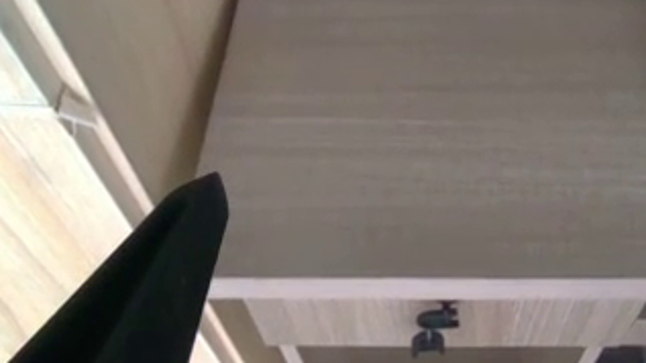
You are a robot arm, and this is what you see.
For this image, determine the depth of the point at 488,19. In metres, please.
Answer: 0.548
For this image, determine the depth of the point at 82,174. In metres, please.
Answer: 0.424
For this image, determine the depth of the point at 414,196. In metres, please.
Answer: 0.449
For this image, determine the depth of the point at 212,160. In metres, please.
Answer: 0.488
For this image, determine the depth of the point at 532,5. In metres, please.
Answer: 0.554
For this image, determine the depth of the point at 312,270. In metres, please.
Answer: 0.424
